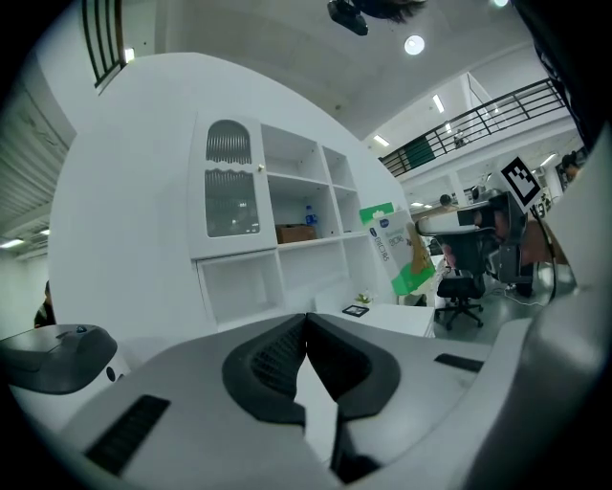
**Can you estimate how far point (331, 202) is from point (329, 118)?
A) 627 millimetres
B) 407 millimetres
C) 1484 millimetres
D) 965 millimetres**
C

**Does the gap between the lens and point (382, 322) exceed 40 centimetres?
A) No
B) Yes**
B

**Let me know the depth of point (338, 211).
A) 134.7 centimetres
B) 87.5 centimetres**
B

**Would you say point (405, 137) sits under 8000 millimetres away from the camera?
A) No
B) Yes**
B

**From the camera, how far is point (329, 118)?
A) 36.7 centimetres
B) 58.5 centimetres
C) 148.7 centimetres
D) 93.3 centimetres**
C

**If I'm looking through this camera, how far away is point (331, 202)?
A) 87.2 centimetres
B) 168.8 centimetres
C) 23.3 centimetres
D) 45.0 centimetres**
A

